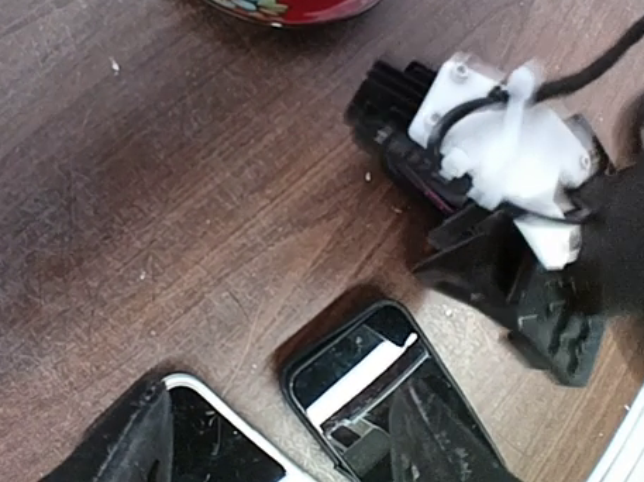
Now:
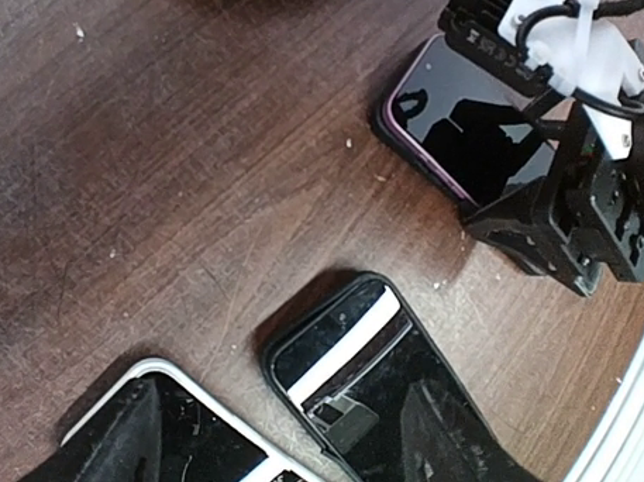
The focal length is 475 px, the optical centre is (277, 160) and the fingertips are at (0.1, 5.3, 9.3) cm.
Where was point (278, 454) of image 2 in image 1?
[294, 468]
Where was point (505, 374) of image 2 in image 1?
[513, 399]
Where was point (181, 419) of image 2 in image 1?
[203, 432]
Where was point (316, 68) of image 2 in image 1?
[338, 104]
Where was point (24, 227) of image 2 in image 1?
[59, 248]
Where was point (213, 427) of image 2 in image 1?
[234, 441]
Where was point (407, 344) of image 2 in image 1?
[421, 370]
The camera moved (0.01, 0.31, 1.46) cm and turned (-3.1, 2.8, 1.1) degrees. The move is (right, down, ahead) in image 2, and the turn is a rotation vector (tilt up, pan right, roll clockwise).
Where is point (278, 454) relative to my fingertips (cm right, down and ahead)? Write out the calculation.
In image 1: (294, 468)
Lens distortion: too large to triangulate
Depth ≈ 19.2 cm
Right of the camera ≈ 0.0 cm
Down from the camera ≈ 13.6 cm
Offset = (right, down, depth) − fingertips = (0.0, 13.6, 19.2) − (0.1, 5.3, 9.3) = (-0.1, 8.3, 9.9) cm
Between the fingers? no
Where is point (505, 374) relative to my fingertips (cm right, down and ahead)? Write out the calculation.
In image 1: (513, 399)
Lens distortion: too large to triangulate
Depth ≈ 24.0 cm
Right of the camera ≈ 13.5 cm
Down from the camera ≈ 12.6 cm
Offset = (right, down, depth) − fingertips = (13.5, 12.6, 24.0) − (0.1, 5.3, 9.3) = (13.4, 7.3, 14.7) cm
Between the fingers? no
